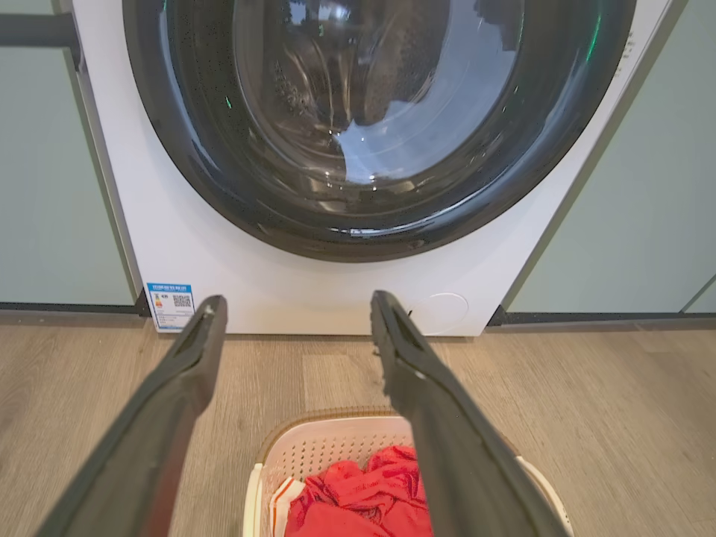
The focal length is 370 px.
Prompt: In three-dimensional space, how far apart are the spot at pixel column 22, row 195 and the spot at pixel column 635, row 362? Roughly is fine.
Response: 1122 mm

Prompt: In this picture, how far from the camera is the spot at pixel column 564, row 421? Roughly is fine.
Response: 670 mm

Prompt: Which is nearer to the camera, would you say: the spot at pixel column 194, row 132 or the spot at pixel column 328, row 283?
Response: the spot at pixel column 194, row 132

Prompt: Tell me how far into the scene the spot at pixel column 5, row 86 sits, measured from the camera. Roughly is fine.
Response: 329 mm

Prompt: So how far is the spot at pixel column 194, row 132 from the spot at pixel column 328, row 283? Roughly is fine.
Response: 297 mm

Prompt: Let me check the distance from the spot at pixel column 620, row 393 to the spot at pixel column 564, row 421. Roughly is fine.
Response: 163 mm

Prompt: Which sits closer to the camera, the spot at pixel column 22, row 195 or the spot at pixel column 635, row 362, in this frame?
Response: the spot at pixel column 22, row 195

